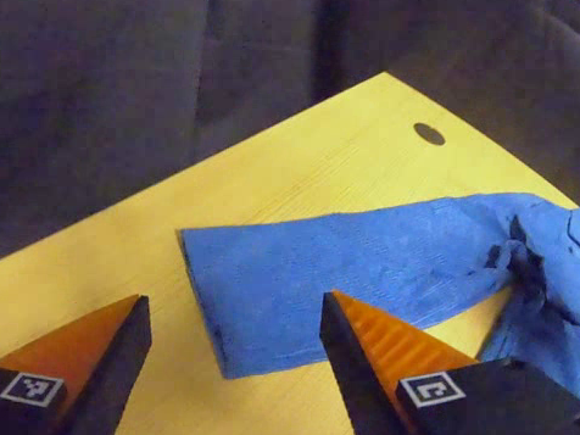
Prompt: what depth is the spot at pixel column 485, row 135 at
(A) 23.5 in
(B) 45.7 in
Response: A

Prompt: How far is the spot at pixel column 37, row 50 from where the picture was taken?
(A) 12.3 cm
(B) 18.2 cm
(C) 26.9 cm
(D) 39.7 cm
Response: D

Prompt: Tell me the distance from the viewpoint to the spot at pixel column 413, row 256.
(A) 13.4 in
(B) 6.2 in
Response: A

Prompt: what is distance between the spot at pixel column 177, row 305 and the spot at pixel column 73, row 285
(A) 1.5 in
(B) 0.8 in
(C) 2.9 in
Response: C

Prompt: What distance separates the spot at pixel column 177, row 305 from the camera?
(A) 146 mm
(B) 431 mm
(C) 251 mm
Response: C

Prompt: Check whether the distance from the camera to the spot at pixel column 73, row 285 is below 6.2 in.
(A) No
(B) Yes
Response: A

